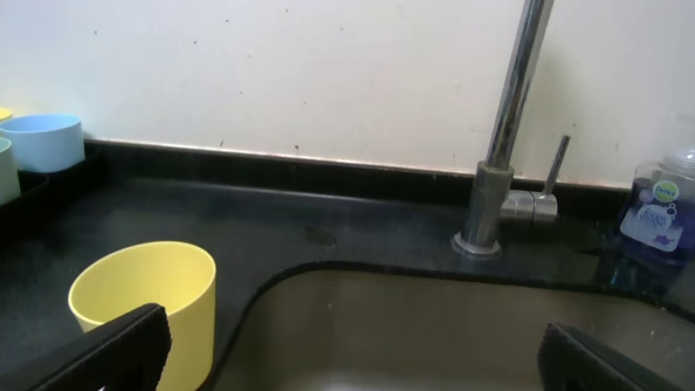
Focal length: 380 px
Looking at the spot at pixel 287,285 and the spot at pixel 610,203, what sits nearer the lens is the spot at pixel 287,285.
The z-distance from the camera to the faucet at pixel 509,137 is 36.9 cm.
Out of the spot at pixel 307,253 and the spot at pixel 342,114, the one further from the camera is the spot at pixel 342,114.
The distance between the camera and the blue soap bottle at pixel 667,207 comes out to 40.2 cm.
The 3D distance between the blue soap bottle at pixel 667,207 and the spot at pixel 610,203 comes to 8.3 cm.
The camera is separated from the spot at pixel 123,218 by 43.3 cm.
